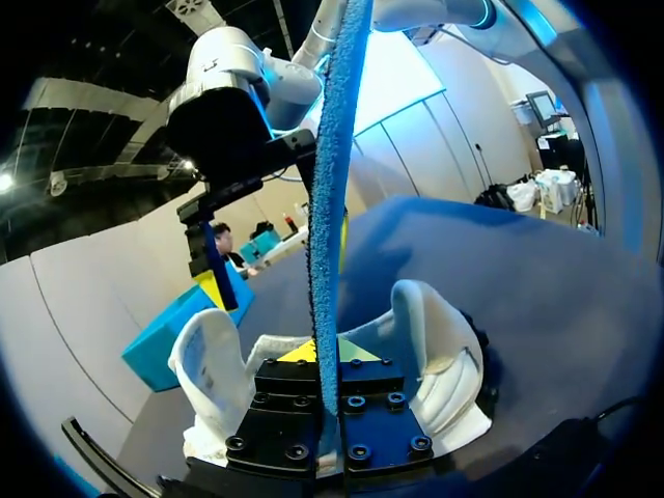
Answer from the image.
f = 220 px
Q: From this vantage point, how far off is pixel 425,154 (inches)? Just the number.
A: 72
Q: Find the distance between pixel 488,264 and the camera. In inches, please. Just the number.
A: 9
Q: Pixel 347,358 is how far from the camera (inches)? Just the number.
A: 4
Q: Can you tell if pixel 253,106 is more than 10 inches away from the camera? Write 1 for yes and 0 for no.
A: 0
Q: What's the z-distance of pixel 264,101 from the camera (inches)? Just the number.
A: 7
